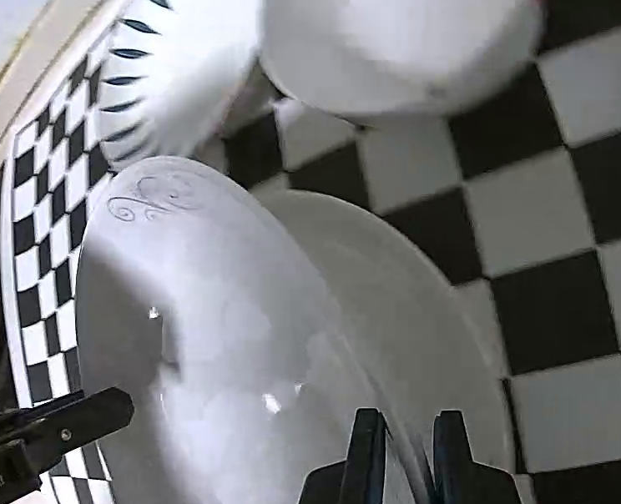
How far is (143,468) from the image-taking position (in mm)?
204

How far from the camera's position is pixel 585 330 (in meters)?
0.154

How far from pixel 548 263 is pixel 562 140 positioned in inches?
1.74

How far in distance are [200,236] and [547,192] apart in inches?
4.75

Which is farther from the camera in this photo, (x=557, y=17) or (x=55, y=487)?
(x=55, y=487)

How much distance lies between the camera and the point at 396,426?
0.101 meters

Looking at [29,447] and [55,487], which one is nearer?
[29,447]

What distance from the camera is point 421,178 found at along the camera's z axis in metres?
0.199

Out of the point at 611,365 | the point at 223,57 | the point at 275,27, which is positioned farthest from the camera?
the point at 223,57

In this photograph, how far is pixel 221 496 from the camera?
0.614 ft

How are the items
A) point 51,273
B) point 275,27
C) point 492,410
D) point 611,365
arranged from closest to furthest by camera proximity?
point 611,365
point 492,410
point 275,27
point 51,273

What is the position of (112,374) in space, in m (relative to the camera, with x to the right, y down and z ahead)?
(-0.089, 0.051, 0.211)

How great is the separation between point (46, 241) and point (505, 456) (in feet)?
1.444

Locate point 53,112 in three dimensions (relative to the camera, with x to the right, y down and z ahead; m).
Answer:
(-0.265, -0.143, 0.468)

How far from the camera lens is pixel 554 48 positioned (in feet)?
0.543

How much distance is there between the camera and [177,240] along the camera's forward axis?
0.598ft

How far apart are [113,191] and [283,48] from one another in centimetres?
8.3

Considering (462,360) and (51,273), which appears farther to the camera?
(51,273)

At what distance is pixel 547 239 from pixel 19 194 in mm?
529

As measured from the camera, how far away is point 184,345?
0.198 m

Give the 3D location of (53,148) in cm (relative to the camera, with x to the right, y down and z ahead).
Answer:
(-25.4, -10.2, 45.5)

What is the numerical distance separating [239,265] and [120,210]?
0.189ft

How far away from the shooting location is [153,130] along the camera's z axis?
0.322 meters
